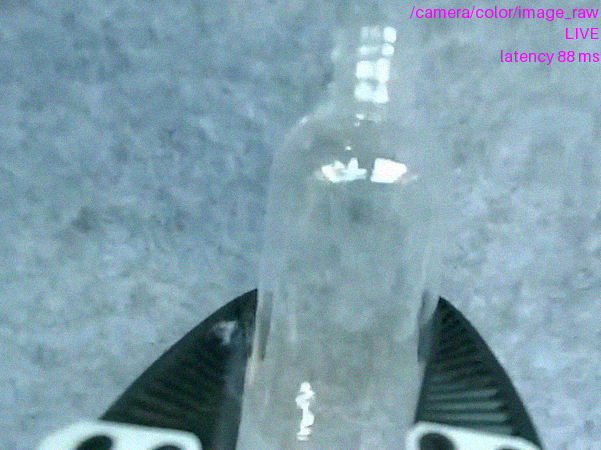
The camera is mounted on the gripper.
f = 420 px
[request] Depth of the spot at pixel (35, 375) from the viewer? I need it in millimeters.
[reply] Approximately 147 millimetres
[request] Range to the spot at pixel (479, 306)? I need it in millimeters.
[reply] Approximately 132 millimetres
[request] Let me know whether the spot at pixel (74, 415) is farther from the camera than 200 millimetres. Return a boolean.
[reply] False
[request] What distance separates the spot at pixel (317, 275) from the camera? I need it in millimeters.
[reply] Approximately 120 millimetres
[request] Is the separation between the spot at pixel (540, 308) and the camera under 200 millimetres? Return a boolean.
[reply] True
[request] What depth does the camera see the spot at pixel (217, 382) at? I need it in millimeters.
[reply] Approximately 92 millimetres
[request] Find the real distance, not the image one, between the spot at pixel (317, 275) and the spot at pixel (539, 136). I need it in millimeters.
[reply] Approximately 70 millimetres
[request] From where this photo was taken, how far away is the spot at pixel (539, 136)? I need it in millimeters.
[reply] Approximately 111 millimetres
